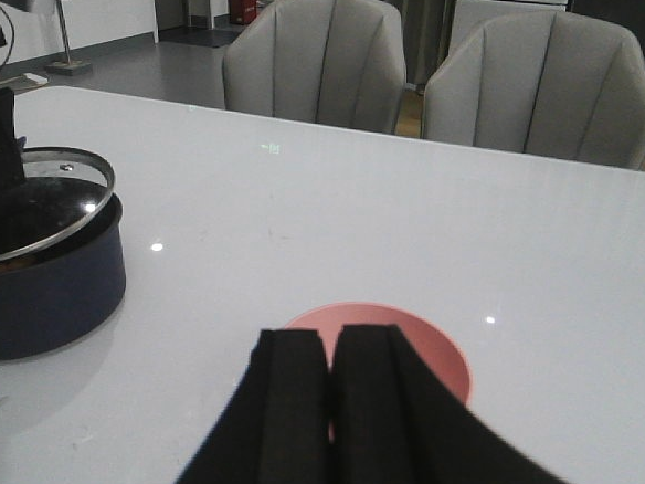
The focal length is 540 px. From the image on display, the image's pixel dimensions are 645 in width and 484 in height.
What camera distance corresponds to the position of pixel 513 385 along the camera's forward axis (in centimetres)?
43.4

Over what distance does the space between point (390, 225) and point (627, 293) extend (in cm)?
25.3

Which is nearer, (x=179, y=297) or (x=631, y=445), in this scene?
(x=631, y=445)

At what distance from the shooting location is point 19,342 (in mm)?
423

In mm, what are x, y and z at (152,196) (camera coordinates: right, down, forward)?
(-218, -59, 695)

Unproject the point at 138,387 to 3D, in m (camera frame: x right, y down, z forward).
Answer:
(-0.138, 0.109, 0.415)

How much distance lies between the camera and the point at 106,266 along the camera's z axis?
45.0 centimetres

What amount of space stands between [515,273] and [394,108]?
2.572 ft

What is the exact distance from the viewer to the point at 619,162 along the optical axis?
3.722 feet

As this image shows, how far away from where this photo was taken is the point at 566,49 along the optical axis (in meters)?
1.202

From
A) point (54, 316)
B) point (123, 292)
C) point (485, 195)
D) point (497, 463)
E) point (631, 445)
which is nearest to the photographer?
point (497, 463)

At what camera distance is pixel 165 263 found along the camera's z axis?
55.9 centimetres

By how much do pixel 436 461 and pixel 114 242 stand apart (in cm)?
42.6

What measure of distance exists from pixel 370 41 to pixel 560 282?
3.081 ft

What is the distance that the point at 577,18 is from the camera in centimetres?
121.2

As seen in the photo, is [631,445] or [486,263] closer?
[631,445]

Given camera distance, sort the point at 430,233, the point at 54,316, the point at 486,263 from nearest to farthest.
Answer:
the point at 54,316, the point at 486,263, the point at 430,233

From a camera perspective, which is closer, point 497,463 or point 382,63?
point 497,463

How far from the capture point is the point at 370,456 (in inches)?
3.01

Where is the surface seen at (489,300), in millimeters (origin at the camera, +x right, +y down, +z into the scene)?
(161, 56, 531)

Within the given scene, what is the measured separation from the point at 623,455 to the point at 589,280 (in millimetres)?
225

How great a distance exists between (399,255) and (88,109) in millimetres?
682

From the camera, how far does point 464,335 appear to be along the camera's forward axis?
0.484m
